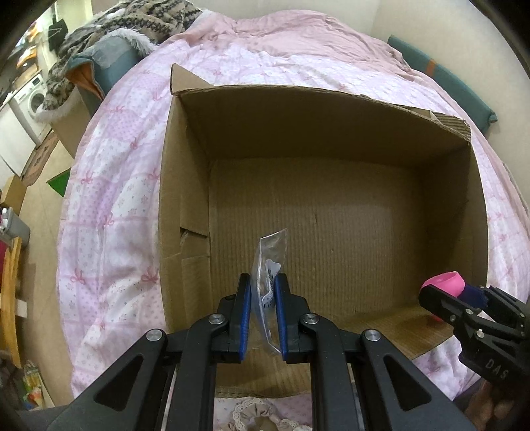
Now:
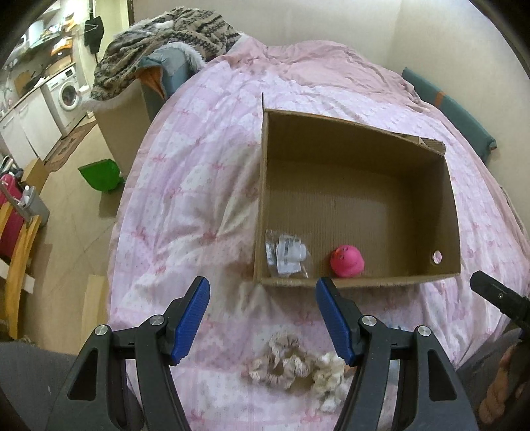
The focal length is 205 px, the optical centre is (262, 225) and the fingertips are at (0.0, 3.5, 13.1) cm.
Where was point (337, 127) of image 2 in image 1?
[304, 100]
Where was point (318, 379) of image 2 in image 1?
out of view
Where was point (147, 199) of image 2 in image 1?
[78, 235]
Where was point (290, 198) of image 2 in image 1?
[247, 217]
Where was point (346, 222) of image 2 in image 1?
[335, 243]
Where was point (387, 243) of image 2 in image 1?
[391, 263]
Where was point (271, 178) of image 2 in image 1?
[218, 188]
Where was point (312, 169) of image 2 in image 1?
[279, 167]
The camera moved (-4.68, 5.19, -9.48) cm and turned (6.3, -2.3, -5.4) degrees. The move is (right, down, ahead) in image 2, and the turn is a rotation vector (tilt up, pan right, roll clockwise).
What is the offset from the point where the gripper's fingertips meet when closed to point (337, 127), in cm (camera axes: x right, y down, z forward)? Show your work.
Match in image 1: (304, 100)
Lens distortion: too large to triangulate
Estimated depth ≈ 21.5 cm
Right of the camera ≈ 9.0 cm
Down from the camera ≈ -11.8 cm
Offset = (right, down, depth) - fingertips = (9.0, -11.8, 21.5) - (0.0, 3.5, 13.1) = (9.0, -15.3, 8.4) cm
If I closed now, would that point be between the fingertips? no
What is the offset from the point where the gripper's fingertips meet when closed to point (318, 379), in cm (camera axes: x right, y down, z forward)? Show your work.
Match in image 1: out of view, so can't triangulate
Estimated depth ≈ 16.6 cm
Right of the camera ≈ 5.9 cm
Down from the camera ≈ 16.4 cm
Offset = (right, down, depth) - fingertips = (5.9, 16.4, 16.6) - (0.0, 3.5, 13.1) = (5.9, 12.9, 3.5) cm
If I closed now, would that point be between the fingertips? no
